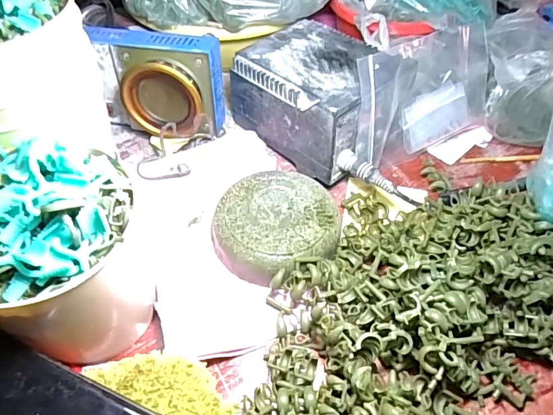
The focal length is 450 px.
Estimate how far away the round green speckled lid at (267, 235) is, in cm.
37.5
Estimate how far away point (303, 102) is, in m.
0.40
